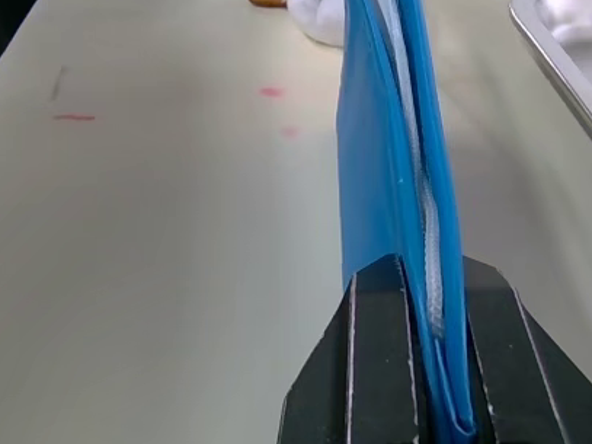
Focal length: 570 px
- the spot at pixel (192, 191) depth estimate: 21.5 centimetres
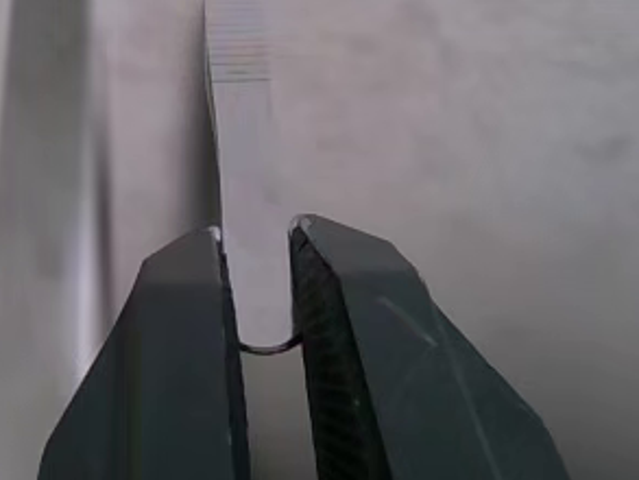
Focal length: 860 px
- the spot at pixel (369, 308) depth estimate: 7.6 centimetres
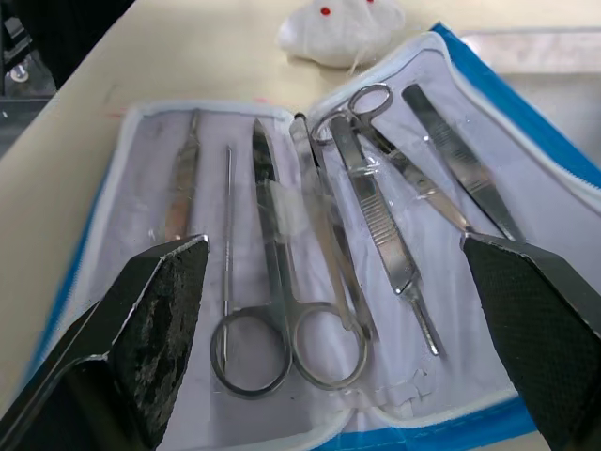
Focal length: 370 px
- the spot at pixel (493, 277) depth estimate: 8.5 centimetres
